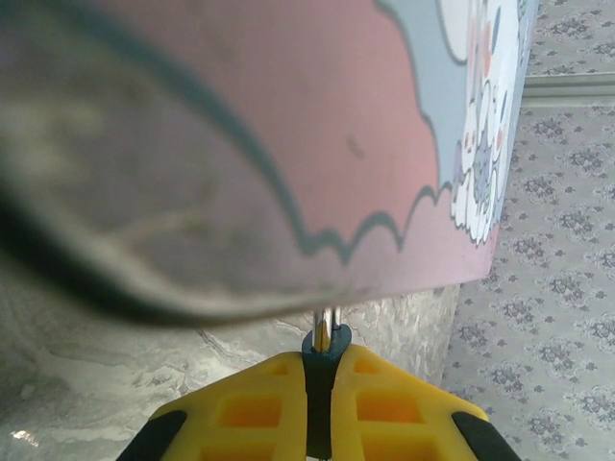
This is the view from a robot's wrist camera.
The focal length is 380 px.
Report the depth value at point x=534, y=295.
647 millimeters
Need depth of point x=564, y=58 from the camera.
637 millimeters
How far back from the lens is point x=216, y=415?
63 millimeters
